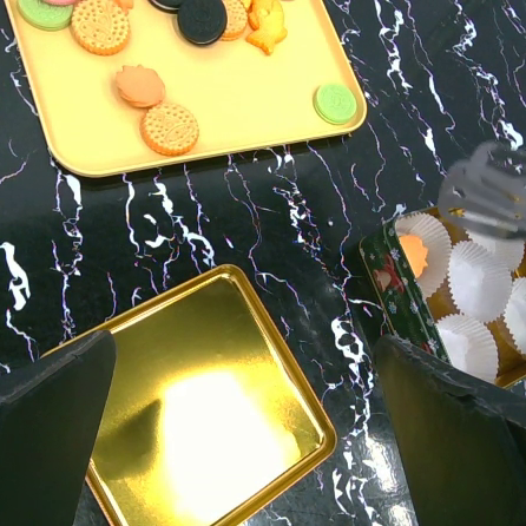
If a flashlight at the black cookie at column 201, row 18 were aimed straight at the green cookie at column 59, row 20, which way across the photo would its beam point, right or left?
Left.
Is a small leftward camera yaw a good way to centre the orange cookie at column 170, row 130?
Yes.
